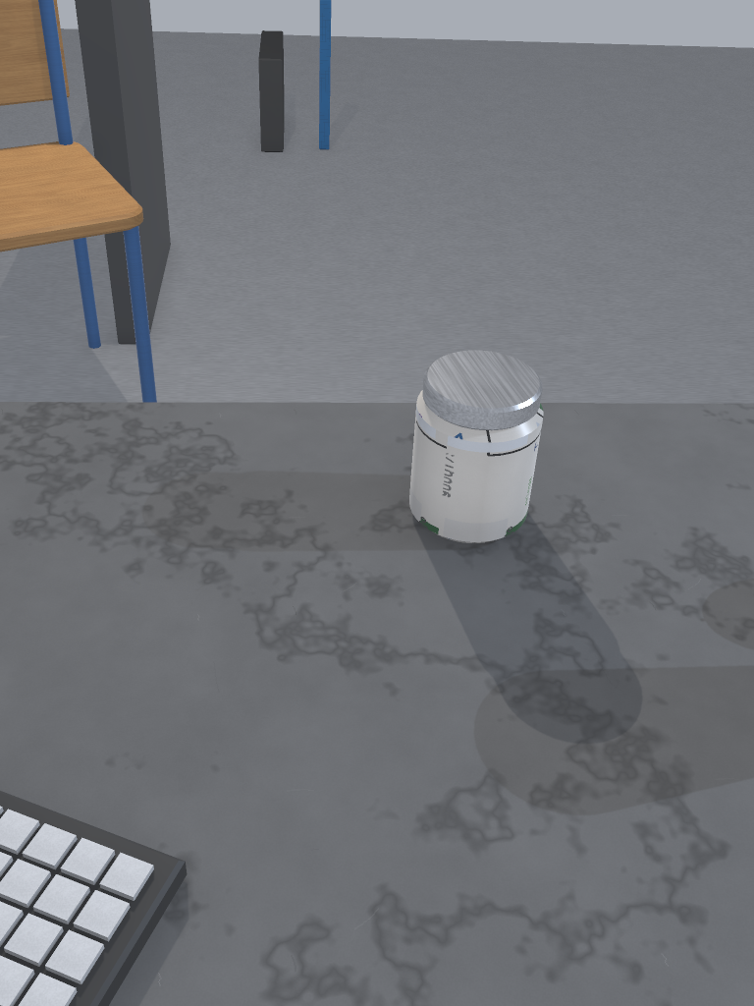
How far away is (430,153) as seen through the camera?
3.461m

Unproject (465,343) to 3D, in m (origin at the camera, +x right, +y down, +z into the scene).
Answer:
(0.209, -0.376, 2.436)

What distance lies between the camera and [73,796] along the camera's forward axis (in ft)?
1.582

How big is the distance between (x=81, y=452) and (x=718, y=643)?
16.71 inches

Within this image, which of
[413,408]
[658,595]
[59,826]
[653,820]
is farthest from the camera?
[413,408]

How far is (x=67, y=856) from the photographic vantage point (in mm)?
442

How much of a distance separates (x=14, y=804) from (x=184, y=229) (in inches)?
103.00

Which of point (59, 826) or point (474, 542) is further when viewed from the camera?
point (474, 542)

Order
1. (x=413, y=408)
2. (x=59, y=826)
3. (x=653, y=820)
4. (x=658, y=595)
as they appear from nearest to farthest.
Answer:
1. (x=59, y=826)
2. (x=653, y=820)
3. (x=658, y=595)
4. (x=413, y=408)

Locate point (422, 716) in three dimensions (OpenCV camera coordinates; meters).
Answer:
(0.023, 0.109, 0.529)

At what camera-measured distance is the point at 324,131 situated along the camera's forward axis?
340.8 centimetres

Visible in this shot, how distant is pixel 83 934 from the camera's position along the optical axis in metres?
0.414

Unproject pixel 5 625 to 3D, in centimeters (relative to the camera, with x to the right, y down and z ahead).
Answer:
(-20.4, 6.7, 56.8)

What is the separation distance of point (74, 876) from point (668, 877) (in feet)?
0.848

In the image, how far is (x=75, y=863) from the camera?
0.436 metres

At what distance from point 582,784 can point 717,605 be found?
0.536ft

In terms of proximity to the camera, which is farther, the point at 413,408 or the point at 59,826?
the point at 413,408

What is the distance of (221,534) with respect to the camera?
637 millimetres

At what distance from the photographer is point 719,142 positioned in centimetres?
367.2

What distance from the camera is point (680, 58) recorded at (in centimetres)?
456.9

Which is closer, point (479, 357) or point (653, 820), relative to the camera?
point (653, 820)

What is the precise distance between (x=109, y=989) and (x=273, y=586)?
24.8 centimetres

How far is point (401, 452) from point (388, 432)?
0.025m
